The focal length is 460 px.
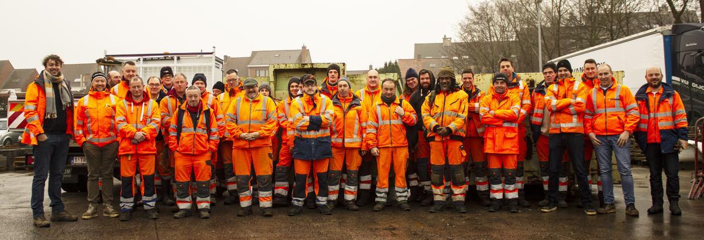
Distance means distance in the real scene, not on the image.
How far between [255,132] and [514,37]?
26870 millimetres

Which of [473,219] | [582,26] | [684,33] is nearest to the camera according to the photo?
[473,219]

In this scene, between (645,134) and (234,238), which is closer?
(234,238)

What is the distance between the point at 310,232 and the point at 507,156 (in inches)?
105

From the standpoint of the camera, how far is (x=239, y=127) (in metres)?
5.84

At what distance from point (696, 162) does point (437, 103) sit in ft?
13.9

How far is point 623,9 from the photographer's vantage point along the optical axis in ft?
71.2

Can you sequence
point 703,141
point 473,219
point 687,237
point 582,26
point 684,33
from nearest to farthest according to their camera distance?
1. point 687,237
2. point 473,219
3. point 703,141
4. point 684,33
5. point 582,26

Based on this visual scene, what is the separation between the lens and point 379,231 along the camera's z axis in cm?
497

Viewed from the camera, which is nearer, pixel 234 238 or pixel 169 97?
pixel 234 238

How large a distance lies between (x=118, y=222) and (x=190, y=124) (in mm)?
1422

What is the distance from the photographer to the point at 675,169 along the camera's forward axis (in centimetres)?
557

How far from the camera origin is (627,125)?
218 inches

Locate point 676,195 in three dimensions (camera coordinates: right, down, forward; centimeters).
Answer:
(391, 91, 559)

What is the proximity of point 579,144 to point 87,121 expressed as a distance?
603cm

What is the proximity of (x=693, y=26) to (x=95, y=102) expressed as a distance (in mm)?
14612

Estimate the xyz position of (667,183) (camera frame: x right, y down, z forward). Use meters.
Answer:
(3.85, 0.78, 5.66)

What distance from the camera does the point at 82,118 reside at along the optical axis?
555cm

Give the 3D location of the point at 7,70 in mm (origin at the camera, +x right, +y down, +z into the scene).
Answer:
(-49807, -7121, 66938)

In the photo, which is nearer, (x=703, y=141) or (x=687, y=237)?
(x=687, y=237)

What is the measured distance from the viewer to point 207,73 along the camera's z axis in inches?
389

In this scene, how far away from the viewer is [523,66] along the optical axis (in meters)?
28.7

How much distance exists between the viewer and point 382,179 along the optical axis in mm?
6105
